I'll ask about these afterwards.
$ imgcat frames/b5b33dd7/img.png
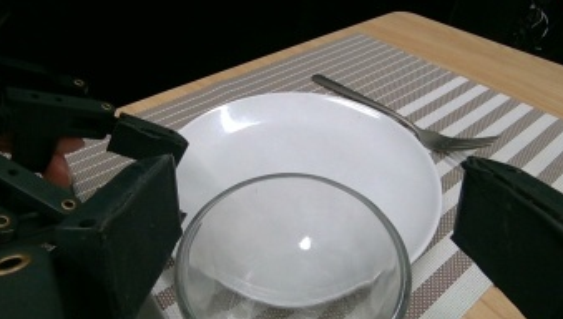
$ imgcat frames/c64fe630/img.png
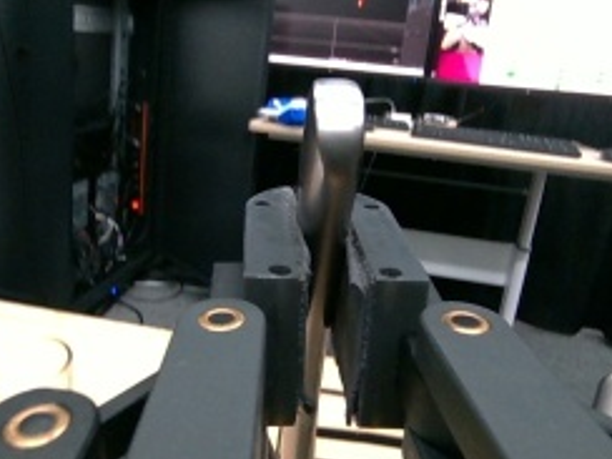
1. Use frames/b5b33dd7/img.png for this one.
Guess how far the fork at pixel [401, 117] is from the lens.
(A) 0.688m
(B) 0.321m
B
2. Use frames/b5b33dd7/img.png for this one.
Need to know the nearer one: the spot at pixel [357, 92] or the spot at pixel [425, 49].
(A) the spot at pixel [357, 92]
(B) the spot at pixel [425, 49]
A
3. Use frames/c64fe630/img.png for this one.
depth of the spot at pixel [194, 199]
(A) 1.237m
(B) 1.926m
B
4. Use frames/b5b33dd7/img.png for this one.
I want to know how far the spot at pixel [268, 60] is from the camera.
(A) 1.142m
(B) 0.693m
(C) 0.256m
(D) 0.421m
D
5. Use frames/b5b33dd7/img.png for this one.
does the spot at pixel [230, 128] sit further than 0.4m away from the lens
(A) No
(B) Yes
A
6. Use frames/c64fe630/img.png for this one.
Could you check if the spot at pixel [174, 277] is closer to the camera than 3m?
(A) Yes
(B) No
A
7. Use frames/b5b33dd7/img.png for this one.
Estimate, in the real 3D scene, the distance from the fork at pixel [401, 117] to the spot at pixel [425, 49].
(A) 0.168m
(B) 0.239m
A
